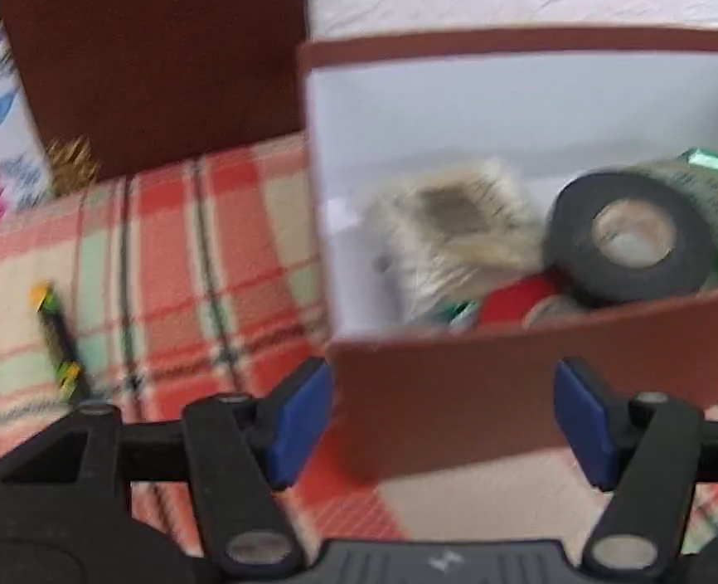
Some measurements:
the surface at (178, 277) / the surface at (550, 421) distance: 8in
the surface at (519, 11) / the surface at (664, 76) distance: 7in
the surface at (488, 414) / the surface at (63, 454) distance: 6in
